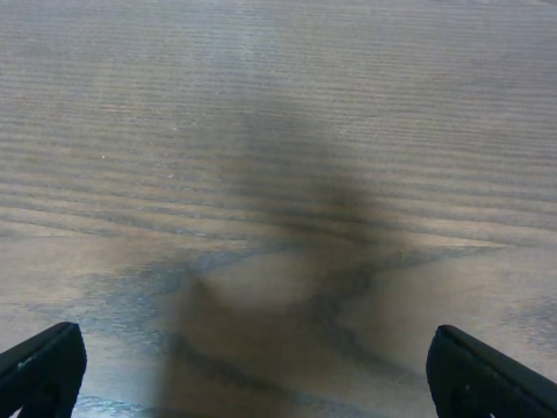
- The point at (x=13, y=322) — depth (cm)? A rough figure will do. Use a full sentence.
- The distance from the camera to the point at (x=13, y=322) is 16 centimetres.
- Depth reading at the point at (x=166, y=311) (cm)? A rough figure will do. Use a full sentence.
- The distance from the camera to the point at (x=166, y=311) is 17 centimetres.
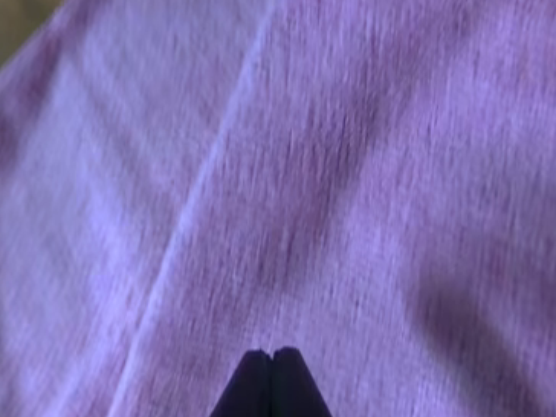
- The point at (x=5, y=14) — depth (cm)? A rough figure will do. Use a full sentence.
- The distance from the camera to the point at (x=5, y=14) is 26 centimetres.
- Depth reading at the point at (x=454, y=151) (cm)? A rough figure will do. Use a full sentence.
- The distance from the camera to the point at (x=454, y=151) is 12 centimetres.
